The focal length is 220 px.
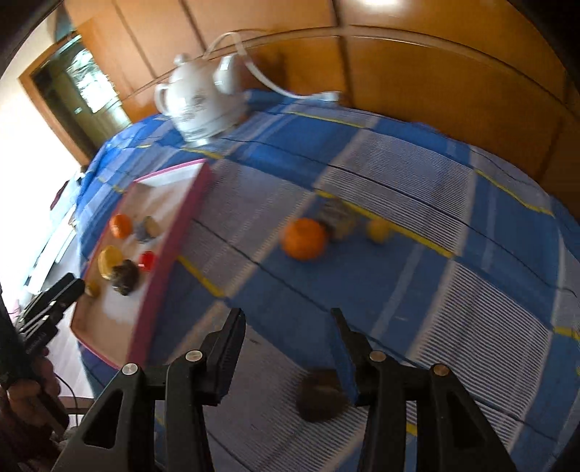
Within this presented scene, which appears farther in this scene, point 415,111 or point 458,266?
point 415,111

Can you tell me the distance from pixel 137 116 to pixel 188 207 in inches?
50.48

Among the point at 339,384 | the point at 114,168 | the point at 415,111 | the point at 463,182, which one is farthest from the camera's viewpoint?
the point at 114,168

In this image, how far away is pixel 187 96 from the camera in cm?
29.6

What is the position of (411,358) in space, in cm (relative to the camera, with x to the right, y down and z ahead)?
(10.2, 8.5, 14.5)

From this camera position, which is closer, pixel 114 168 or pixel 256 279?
pixel 256 279

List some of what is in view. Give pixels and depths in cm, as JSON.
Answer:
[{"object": "small yellow fruit", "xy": [378, 229], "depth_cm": 19.3}, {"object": "dark round fruit", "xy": [321, 398], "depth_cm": 12.9}]

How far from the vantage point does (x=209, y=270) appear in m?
0.230

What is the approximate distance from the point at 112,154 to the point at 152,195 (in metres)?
0.640

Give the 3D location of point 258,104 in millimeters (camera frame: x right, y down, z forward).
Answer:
(-61, -341, 425)

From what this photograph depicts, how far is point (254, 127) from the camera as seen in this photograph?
1.200 feet

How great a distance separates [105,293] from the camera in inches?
10.07

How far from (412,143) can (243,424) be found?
38.7cm

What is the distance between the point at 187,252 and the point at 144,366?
144 millimetres

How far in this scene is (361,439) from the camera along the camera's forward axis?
0.397 ft

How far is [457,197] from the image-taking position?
20.0 cm

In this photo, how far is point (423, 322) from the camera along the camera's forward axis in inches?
6.17

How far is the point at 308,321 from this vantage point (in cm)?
18.3
